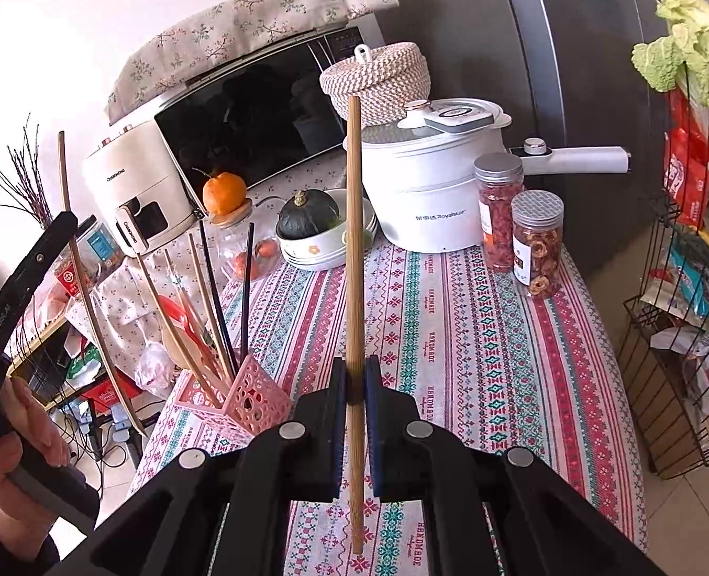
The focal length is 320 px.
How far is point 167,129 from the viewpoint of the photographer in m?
0.491

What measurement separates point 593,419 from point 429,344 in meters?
0.201

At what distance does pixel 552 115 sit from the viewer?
41.2 cm

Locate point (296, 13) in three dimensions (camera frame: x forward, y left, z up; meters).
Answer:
(0.430, 0.108, 0.508)

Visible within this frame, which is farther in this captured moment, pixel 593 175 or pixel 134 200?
pixel 134 200

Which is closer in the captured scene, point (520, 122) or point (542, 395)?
point (542, 395)

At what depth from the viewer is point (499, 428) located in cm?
25.5

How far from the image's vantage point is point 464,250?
1.471ft

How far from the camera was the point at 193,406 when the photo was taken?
266 mm

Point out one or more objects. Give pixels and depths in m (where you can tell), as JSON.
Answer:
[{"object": "single wooden chopstick", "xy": [355, 236], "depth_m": 0.145}, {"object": "pink perforated utensil holder", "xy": [236, 403], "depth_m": 0.270}, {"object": "patterned tablecloth", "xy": [465, 334], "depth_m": 0.350}, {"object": "orange", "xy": [225, 193], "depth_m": 0.501}, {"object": "wire vegetable rack", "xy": [685, 334]}, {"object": "dark squash", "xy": [308, 220], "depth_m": 0.482}]

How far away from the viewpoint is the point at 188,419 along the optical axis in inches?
15.08

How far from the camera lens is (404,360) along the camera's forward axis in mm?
355

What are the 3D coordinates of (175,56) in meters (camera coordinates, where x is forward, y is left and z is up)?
(0.404, 0.325, 0.419)

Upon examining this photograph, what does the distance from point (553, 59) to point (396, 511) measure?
2.035 feet

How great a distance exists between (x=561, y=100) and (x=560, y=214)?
0.929 ft

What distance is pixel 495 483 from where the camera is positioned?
0.198 feet

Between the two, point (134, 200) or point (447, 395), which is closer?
point (447, 395)

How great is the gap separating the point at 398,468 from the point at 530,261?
12.32 inches
